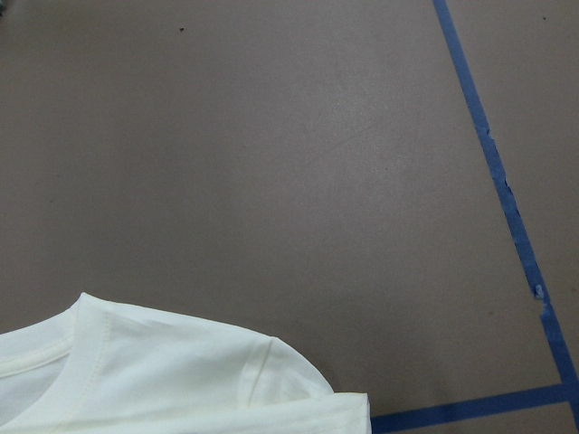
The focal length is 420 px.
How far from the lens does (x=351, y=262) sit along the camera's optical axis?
0.282m

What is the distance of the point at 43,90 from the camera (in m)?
0.348

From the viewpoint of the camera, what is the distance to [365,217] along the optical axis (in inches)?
11.47

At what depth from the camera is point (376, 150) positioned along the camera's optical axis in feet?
1.005

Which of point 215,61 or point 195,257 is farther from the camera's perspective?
point 215,61

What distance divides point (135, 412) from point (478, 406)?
0.687 feet

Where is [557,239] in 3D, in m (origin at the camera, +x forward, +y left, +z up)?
(0.276, -0.176, -0.016)

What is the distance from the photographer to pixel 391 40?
335 millimetres

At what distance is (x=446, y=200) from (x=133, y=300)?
226 mm

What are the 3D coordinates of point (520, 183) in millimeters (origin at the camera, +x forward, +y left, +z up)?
(290, -159, 23)

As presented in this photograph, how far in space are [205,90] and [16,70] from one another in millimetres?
170

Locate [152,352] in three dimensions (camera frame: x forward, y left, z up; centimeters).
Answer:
(27.2, 9.0, -8.9)

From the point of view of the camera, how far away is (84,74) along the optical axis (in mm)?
350

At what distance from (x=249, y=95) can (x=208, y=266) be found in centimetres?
13.8

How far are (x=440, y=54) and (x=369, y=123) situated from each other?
3.24 inches

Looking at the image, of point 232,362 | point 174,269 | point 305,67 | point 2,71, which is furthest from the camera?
point 2,71

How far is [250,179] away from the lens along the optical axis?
30.7cm

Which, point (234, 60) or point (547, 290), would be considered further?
point (234, 60)

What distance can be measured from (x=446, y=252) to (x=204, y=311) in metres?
0.167

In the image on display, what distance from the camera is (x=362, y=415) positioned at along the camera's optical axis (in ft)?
0.814

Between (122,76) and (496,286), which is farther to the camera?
(122,76)

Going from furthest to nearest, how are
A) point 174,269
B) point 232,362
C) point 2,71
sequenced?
point 2,71
point 174,269
point 232,362

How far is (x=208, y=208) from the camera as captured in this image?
0.302 metres
